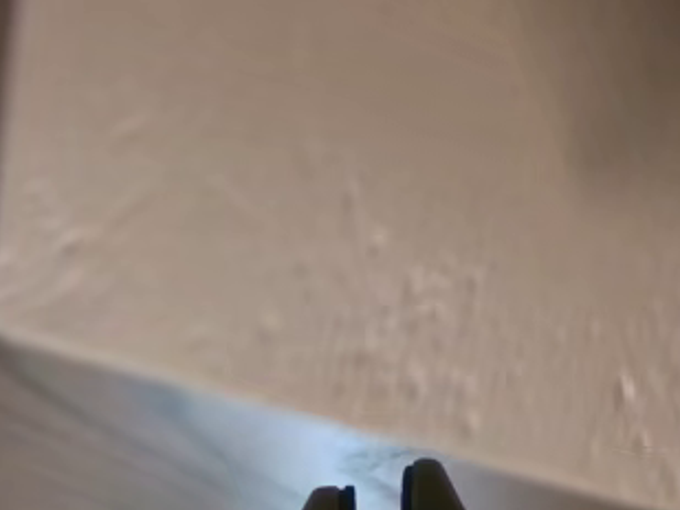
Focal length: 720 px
Prompt: Checking: how far is point <663, 293> from my camera right now, in inches?
Response: 6.5 inches

Prompt: depth of point <632, 9>
In inches, please.
Response: 6.1 inches

Prompt: Depth reading at point <185, 58>, in inches?
Response: 6.9 inches

Prompt: Could you estimate how far point <441, 348> is from the camera, in inches?
Response: 6.8 inches

Prompt: Checking: how far is point <491, 60> from point <333, 251>, in inches?
Response: 2.3 inches

